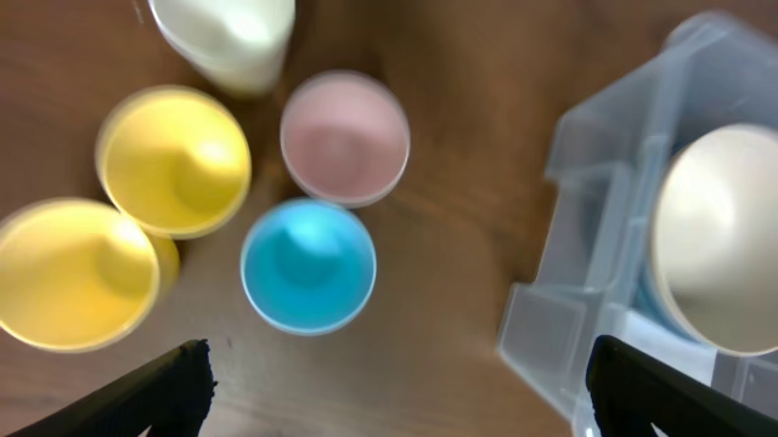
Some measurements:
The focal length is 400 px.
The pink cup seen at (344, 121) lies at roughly 11.5 inches from the camera.
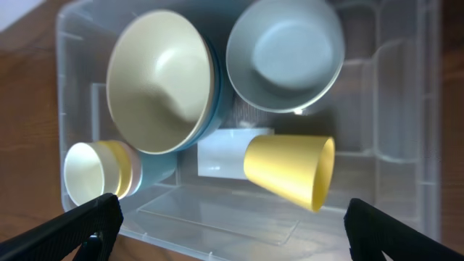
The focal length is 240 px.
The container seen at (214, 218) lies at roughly 14.4 inches from the camera.
